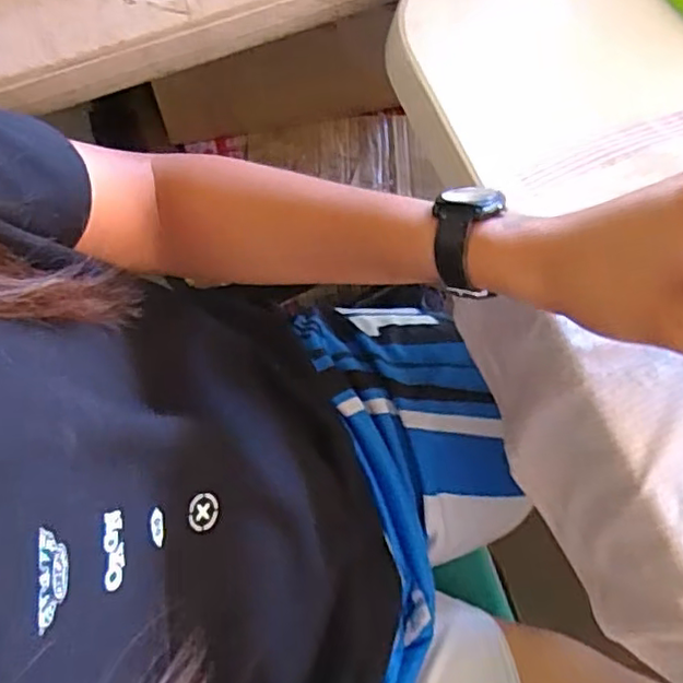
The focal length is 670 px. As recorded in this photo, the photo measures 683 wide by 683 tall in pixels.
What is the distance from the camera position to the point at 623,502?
1.257ft

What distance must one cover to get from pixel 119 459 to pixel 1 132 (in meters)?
0.149

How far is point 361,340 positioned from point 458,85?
0.213 meters

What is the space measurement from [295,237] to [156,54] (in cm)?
18.7

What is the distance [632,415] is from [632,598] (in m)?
0.100

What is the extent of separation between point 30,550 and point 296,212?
18.5 cm

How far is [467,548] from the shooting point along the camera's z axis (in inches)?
22.13

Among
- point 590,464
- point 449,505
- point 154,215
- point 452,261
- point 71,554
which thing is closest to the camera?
point 71,554

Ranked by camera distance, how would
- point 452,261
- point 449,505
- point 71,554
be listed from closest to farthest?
point 71,554
point 452,261
point 449,505

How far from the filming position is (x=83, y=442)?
0.254m

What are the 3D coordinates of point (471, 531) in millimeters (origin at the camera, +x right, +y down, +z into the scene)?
(97, 137, 549)

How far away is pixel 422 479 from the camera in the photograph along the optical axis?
504 millimetres

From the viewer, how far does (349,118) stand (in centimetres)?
86.7

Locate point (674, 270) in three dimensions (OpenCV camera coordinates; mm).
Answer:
(121, -28, 247)

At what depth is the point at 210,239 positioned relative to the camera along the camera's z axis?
14.17 inches

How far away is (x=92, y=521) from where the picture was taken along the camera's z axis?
258mm

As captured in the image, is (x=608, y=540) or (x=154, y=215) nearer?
(x=154, y=215)

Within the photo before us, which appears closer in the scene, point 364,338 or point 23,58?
point 23,58

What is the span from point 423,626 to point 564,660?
128mm

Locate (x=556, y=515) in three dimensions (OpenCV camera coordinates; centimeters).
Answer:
(13.1, 10.0, 44.2)

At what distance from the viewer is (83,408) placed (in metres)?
0.262

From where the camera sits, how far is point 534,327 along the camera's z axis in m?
0.389

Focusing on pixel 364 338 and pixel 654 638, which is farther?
pixel 364 338
